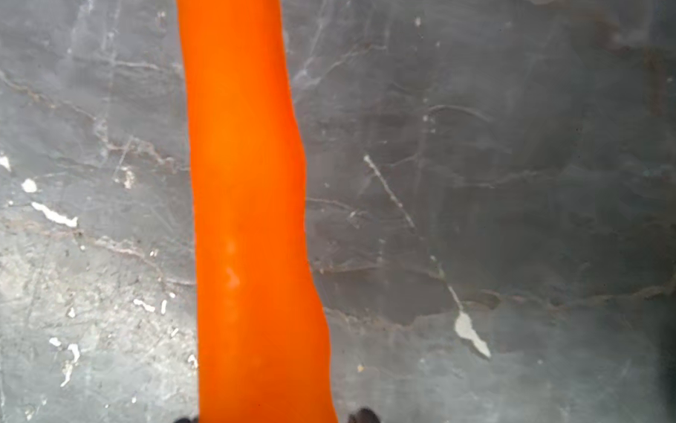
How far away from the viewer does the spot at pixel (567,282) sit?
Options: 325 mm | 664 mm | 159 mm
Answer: 159 mm
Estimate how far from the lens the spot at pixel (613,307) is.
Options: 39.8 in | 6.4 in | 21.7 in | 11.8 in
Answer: 6.4 in
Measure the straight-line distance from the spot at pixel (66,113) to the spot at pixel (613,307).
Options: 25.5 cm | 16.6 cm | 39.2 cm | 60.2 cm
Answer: 16.6 cm
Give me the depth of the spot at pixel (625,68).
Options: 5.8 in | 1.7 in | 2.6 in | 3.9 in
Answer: 5.8 in
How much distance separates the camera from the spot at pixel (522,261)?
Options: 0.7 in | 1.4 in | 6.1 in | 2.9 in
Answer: 6.1 in
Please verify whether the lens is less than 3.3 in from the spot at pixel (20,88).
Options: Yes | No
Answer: No
